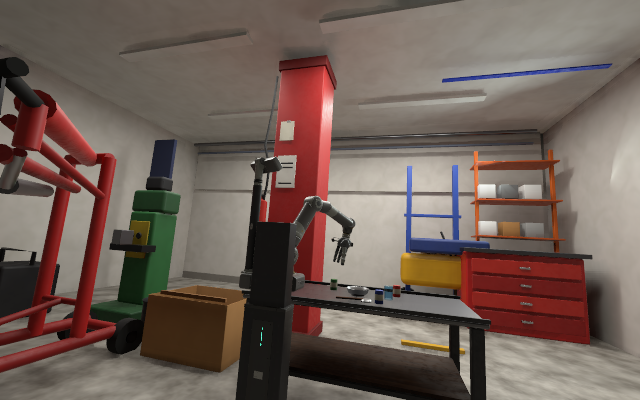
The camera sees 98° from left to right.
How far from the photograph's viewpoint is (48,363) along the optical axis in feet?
8.366

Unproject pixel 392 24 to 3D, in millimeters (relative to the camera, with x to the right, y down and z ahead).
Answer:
(908, -2199, 3486)

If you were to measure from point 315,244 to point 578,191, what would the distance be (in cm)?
497.1

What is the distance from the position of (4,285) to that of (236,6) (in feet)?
14.908

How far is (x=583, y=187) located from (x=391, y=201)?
351.9 centimetres

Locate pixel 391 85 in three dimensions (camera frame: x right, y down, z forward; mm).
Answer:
(1235, -1978, 4806)

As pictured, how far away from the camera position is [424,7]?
10.150 feet

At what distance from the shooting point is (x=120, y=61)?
4.609m

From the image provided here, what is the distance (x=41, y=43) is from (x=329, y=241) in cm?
641.4

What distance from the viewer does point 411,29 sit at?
139.61 inches

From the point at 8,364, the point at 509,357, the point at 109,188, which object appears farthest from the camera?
the point at 509,357

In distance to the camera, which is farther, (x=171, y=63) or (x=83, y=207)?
(x=83, y=207)

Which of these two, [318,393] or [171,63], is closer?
[318,393]

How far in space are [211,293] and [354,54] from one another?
386.2 cm

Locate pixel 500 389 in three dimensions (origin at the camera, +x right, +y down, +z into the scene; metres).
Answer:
(1.686, 1.770, 2.598)

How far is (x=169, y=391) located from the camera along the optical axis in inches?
87.53

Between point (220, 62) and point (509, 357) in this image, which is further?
point (220, 62)

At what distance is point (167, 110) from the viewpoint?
634.8 cm

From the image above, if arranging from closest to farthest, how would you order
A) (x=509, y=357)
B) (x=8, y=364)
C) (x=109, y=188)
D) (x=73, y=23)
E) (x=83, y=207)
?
(x=8, y=364)
(x=109, y=188)
(x=509, y=357)
(x=73, y=23)
(x=83, y=207)

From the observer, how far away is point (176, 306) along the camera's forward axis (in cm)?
280.5

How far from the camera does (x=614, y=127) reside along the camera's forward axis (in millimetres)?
4204

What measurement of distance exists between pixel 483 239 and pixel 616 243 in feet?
7.476

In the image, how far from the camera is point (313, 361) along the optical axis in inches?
79.03
